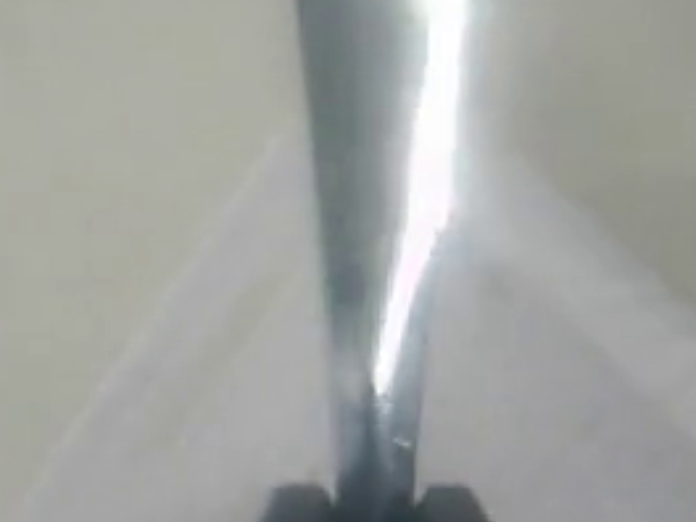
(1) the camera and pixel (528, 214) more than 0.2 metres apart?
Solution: yes
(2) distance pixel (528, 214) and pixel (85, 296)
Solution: ~0.157 metres
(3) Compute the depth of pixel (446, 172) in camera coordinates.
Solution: ~0.347 metres
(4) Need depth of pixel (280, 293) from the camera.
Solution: ~0.381 metres
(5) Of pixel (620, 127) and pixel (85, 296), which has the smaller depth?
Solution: pixel (620, 127)
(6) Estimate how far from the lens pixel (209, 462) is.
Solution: ~0.396 metres
